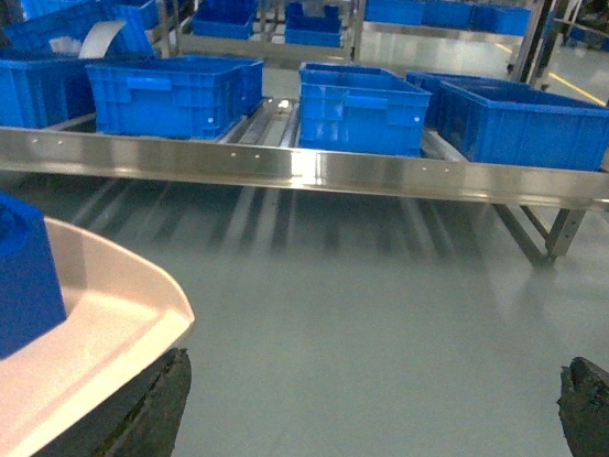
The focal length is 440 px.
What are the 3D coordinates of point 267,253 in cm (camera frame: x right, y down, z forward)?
(-10.5, 7.4, 126.2)

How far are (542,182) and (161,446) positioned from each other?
1.245 meters

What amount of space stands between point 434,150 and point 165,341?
3.771ft

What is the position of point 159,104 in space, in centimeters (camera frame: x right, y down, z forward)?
(-36.7, -31.5, 114.0)

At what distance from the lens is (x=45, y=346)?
0.860ft

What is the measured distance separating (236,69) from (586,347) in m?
1.228

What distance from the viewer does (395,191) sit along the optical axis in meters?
1.111

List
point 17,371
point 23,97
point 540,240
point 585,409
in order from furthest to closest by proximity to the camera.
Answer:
1. point 540,240
2. point 23,97
3. point 17,371
4. point 585,409

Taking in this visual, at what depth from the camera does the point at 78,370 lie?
24.8cm

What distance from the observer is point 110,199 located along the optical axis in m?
1.470

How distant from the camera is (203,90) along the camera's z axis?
1.123m

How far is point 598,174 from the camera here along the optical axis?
43.90 inches

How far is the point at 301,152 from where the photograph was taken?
3.702 ft

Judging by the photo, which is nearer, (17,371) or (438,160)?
(17,371)

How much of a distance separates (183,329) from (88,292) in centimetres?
7.3

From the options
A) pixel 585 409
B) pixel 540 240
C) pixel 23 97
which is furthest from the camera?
pixel 540 240

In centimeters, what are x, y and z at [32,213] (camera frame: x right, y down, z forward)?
(-15.1, -0.8, 25.0)

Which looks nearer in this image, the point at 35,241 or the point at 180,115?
the point at 35,241

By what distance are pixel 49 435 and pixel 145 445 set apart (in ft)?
0.568

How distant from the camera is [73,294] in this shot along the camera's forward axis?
0.299 meters

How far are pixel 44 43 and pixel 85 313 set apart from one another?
5.226 ft

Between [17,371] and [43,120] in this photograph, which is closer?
[17,371]

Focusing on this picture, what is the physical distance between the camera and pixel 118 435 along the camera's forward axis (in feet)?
0.241
